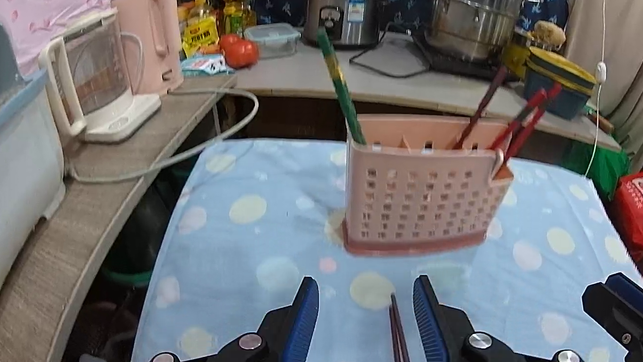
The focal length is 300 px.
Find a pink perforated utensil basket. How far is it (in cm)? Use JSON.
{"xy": [414, 197], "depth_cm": 29.6}
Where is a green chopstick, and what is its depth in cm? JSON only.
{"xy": [340, 88], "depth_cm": 23.7}
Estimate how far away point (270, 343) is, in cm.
8.0
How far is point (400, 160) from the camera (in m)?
0.263
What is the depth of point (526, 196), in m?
0.461
